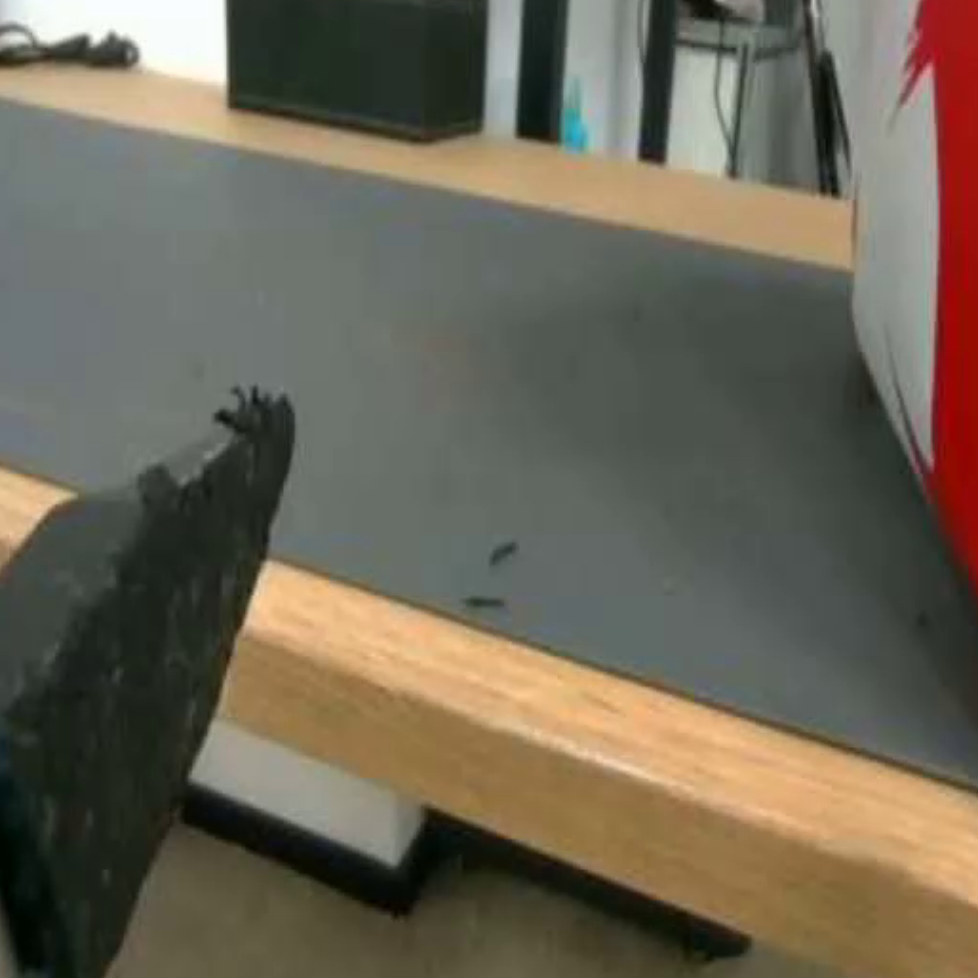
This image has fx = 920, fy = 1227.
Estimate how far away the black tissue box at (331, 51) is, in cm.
81.3
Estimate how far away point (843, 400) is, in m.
0.380
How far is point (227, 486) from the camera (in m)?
0.119
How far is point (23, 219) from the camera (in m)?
0.485
